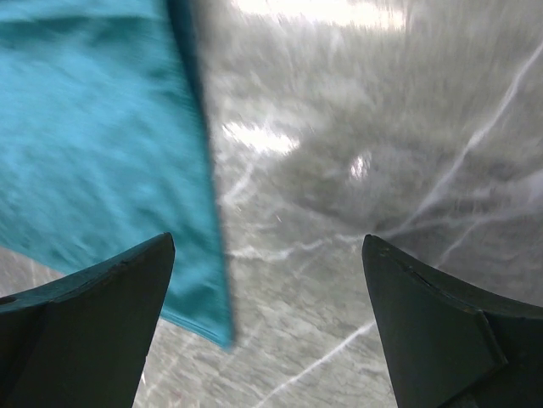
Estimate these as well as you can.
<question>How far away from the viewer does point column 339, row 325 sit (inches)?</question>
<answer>about 7.4 inches</answer>
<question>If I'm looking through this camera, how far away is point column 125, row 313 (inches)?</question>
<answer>about 4.1 inches</answer>
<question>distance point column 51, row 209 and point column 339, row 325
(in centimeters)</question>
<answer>about 27.4 centimeters</answer>
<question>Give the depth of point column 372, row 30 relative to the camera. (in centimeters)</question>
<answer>about 12.1 centimeters</answer>
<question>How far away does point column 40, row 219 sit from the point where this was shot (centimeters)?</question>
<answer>about 31.9 centimeters</answer>
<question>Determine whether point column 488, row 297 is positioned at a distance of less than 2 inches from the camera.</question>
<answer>nope</answer>
